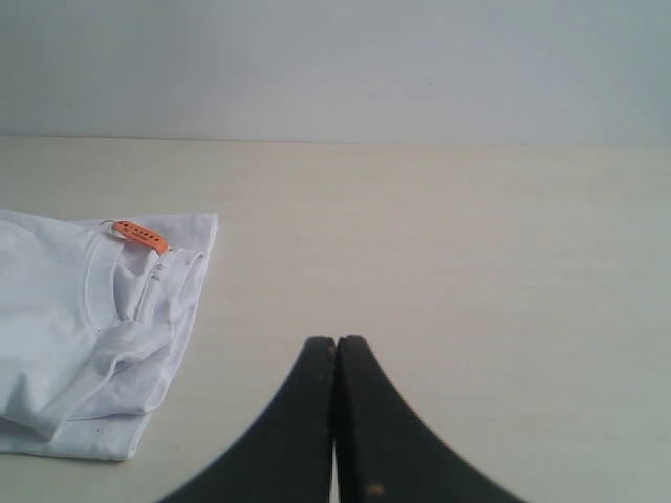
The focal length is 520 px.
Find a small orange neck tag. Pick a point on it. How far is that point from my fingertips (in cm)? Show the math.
Where the fingertips would meet: pixel (340, 376), depth ≈ 12.0 cm
Small orange neck tag: pixel (136, 233), depth ≈ 42.8 cm
Ahead = object depth - fingertip depth = 42.8 - 12.0 = 30.8 cm
Right of the fingertips ≈ -16.4 cm
Down from the fingertips ≈ -3.2 cm
Total distance = √(ahead² + right² + down²) = √(30.8² + (-16.4)² + (-3.2)²) = 35.0 cm
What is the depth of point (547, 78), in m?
0.604
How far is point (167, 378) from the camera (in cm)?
34.8
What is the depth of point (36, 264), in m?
0.399
